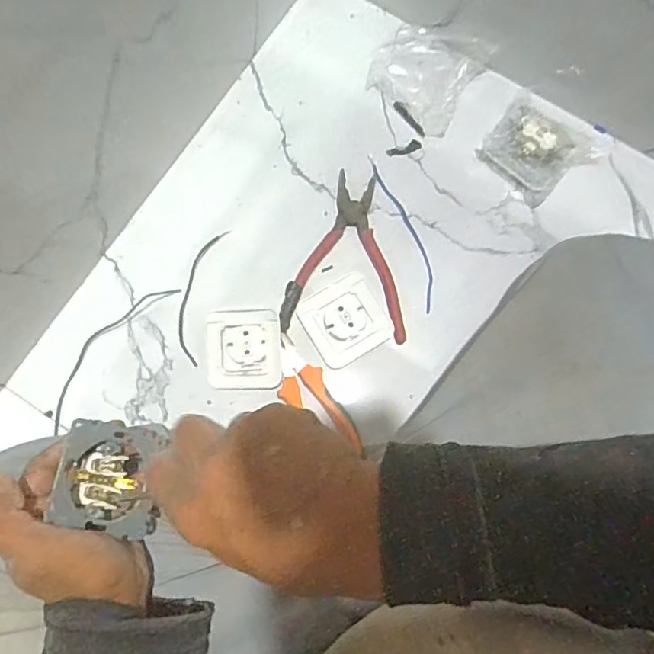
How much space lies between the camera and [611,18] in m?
0.516

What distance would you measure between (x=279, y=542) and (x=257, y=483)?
1.11 inches

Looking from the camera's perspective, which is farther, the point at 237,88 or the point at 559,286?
the point at 237,88

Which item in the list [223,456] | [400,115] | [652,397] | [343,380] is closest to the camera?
[223,456]

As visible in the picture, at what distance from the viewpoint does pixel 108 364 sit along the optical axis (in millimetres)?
548

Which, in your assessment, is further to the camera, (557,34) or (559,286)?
(557,34)

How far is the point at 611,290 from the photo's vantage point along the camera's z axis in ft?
1.435

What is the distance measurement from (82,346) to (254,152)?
0.280 meters

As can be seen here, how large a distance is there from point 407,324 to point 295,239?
149mm

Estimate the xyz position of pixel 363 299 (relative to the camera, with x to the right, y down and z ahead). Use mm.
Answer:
(39, -28, 556)

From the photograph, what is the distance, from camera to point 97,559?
0.324 metres

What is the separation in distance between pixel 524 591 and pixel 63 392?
0.464m

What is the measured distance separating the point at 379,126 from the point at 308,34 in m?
0.142

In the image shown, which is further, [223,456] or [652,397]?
[652,397]

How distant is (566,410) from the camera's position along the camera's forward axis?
411 millimetres

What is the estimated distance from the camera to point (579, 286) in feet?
1.447

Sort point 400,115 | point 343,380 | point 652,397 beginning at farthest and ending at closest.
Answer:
1. point 400,115
2. point 343,380
3. point 652,397

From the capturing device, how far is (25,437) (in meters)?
0.533

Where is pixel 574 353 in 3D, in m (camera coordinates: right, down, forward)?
(0.199, 0.021, 0.428)

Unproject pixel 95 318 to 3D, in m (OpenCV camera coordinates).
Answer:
(-0.241, -0.008, 0.555)

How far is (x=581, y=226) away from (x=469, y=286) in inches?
5.57

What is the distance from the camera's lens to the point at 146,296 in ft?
1.836

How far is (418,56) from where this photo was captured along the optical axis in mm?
617
